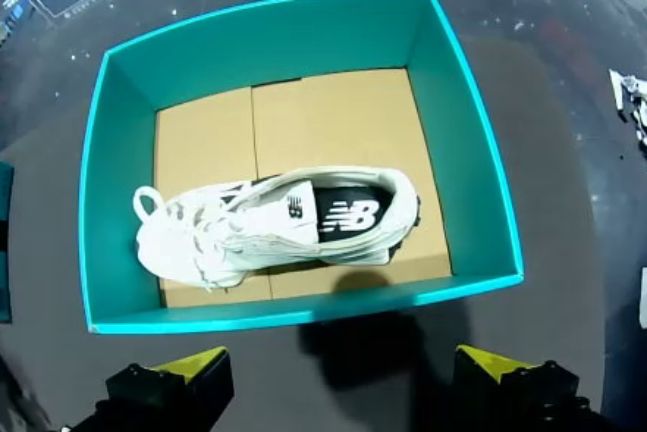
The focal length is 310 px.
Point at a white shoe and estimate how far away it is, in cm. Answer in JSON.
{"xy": [278, 218], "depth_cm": 25.1}
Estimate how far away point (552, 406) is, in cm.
5.9
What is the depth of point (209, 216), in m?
0.26
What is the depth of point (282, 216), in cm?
25.1
